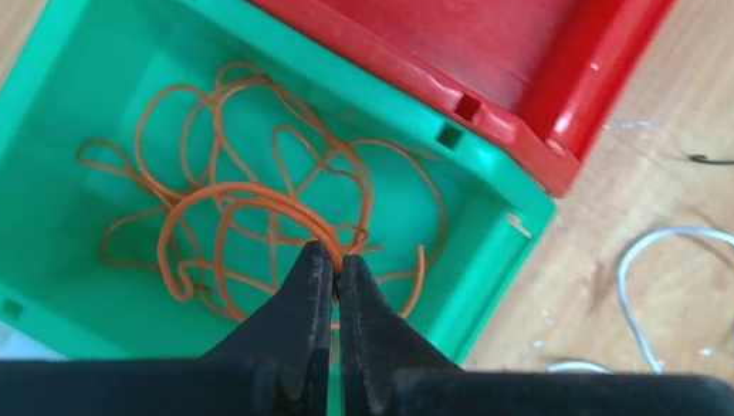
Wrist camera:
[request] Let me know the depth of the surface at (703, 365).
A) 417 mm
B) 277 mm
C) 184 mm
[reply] B
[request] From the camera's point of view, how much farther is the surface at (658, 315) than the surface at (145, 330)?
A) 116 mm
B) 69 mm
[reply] B
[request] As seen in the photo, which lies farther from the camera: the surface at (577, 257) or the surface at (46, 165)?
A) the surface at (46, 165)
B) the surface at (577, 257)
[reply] B
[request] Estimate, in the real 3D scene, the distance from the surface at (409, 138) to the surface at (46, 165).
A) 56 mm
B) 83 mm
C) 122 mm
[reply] C
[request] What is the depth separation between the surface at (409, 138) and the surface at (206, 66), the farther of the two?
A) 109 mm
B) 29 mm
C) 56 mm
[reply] C
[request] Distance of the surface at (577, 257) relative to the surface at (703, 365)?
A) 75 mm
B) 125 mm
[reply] A
